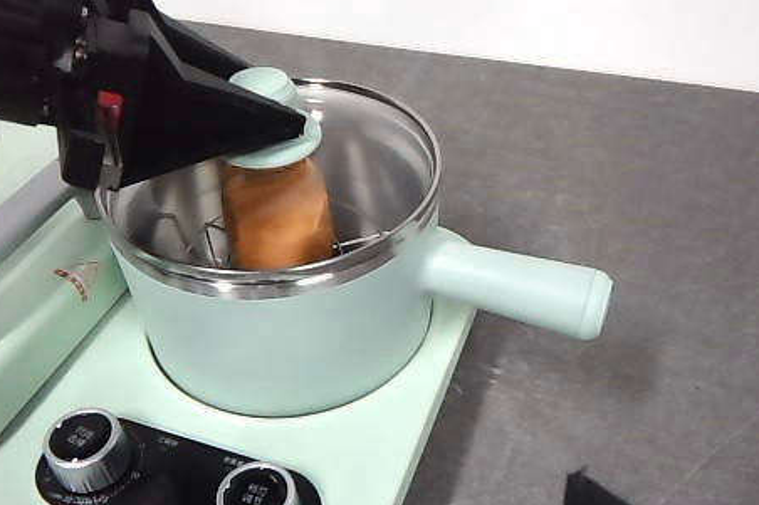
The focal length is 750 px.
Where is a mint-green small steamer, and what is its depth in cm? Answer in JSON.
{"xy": [282, 343], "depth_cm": 32.5}
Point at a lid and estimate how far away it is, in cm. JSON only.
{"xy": [269, 83], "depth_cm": 32.3}
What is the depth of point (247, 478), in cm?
31.7
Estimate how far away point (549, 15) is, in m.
0.68
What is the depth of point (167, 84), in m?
0.28
